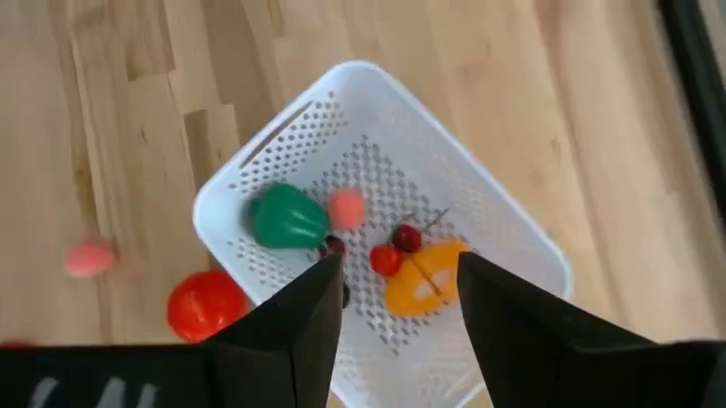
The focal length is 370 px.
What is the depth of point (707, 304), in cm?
28.6
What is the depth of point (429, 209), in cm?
29.7
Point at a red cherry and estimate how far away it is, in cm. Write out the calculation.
Location: (387, 258)
Endpoints: (379, 274), (391, 246)
Size in the image = sqrt((391 - 379)^2 + (274 - 246)^2) = 30 px
Real size ≈ 2.3 cm
Depth = focal length * real size / size in the image = 370 * 2.3 / 30 = 28.4 cm
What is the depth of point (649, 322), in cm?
28.6
